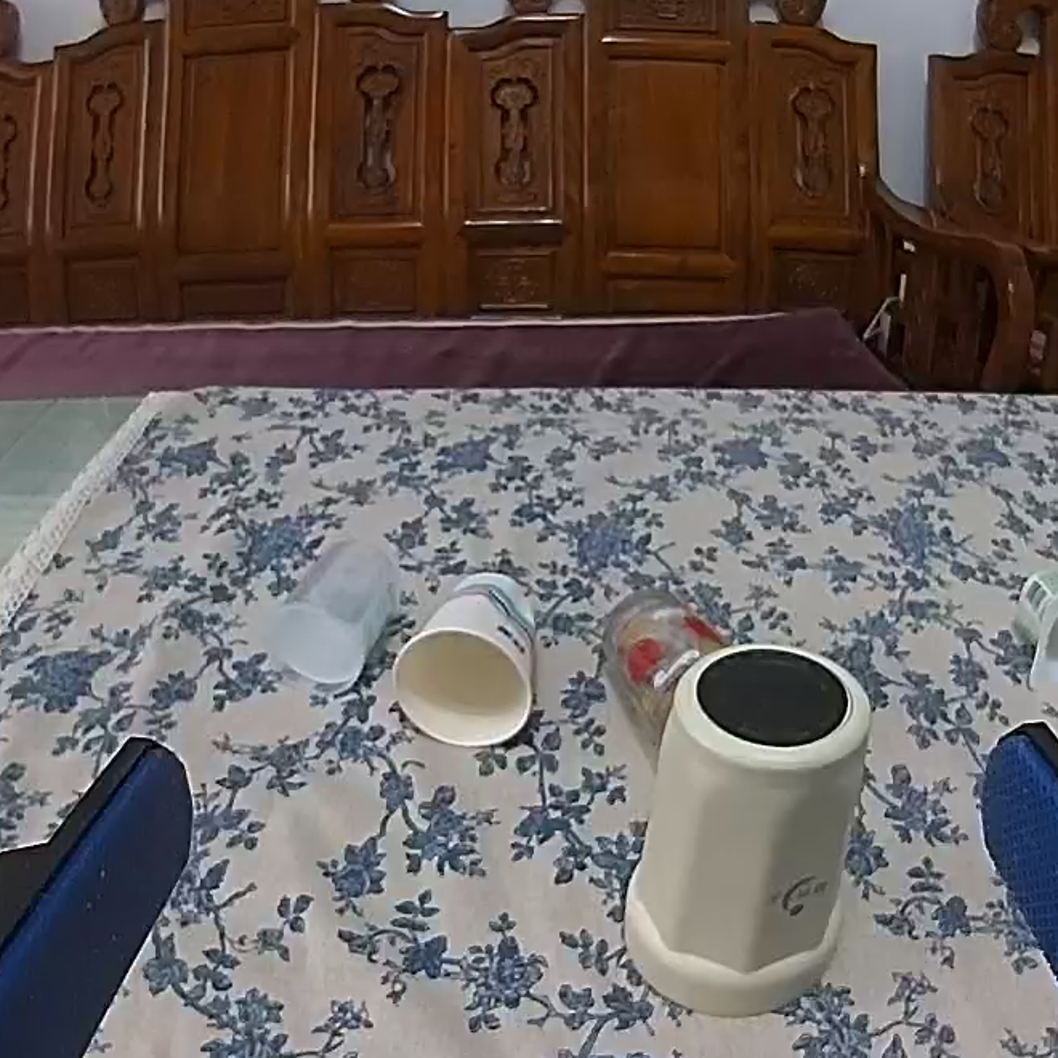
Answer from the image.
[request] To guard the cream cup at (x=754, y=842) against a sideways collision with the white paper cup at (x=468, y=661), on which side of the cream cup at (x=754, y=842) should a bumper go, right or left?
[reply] left
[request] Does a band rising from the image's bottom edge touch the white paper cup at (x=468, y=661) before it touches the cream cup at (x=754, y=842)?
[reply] no
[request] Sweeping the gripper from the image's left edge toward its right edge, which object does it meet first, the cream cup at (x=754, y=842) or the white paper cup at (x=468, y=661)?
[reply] the white paper cup
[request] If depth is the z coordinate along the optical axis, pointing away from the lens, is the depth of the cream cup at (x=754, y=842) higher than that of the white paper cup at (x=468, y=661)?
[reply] no
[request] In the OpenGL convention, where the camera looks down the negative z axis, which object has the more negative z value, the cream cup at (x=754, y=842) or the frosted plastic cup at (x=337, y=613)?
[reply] the frosted plastic cup
